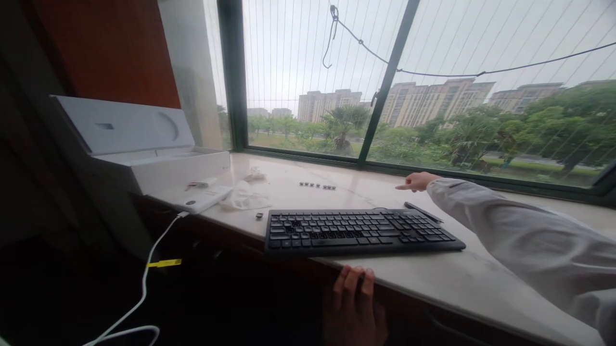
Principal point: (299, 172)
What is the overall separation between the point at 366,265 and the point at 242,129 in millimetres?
1211

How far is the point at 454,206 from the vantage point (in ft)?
0.995

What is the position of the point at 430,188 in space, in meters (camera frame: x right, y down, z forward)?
(0.315, 0.052, 0.359)

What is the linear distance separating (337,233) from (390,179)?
0.658m

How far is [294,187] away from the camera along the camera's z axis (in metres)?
0.598

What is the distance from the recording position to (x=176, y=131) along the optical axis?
0.674 meters

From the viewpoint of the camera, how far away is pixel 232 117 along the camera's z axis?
3.550 feet

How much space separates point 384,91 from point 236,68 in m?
0.900

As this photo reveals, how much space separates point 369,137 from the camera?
31.44 inches

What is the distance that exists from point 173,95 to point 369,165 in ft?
3.405

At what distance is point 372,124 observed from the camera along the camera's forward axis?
30.42 inches

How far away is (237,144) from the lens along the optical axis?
1.164 m

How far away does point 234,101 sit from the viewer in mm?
1016

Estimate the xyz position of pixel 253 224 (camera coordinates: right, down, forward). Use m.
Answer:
(-0.109, 0.164, 0.352)

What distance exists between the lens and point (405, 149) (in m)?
4.519

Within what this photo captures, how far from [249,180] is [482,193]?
651 millimetres

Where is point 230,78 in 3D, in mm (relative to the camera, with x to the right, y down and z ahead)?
(-449, -792, 954)

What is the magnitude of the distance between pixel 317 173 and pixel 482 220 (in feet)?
1.893
